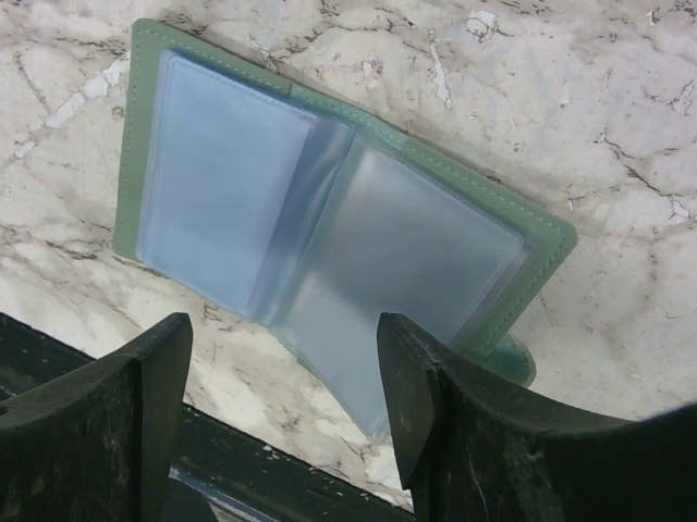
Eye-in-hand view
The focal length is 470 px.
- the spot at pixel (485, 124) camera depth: 0.15 m
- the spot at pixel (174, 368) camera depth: 0.12 m
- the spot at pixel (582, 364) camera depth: 0.18 m
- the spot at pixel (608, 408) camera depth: 0.19 m
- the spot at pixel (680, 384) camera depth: 0.18 m
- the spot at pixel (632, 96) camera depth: 0.14 m
